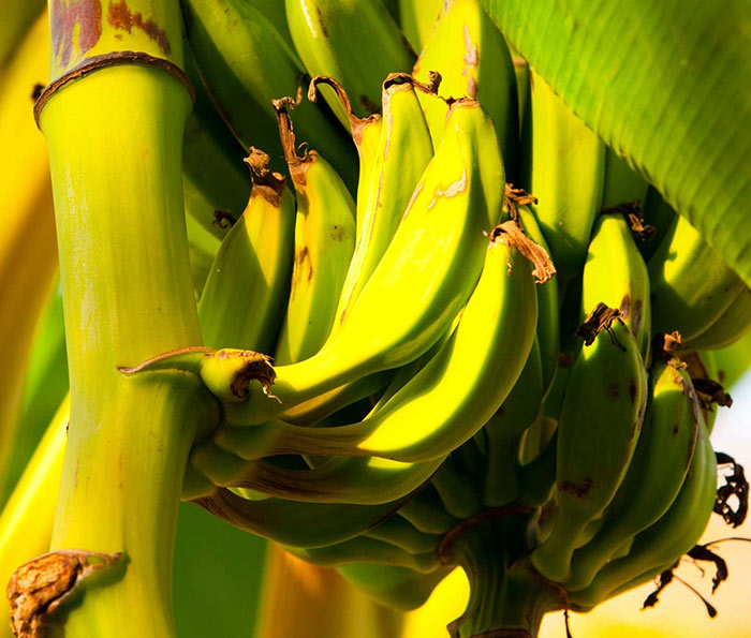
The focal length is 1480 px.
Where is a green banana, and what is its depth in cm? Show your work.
Pixel: (437, 383)
Endpoints: (244, 457), (533, 306)
Size in the image = √((533 − 244)² + (457 − 306)²) = 326 px
Physical size ≈ 13.5 cm
Depth = focal length × physical size / size in the image = 1480 × 13.5 / 326 = 61.3 cm
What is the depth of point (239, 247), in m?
0.70
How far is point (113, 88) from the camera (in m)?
0.63
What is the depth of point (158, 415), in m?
0.57
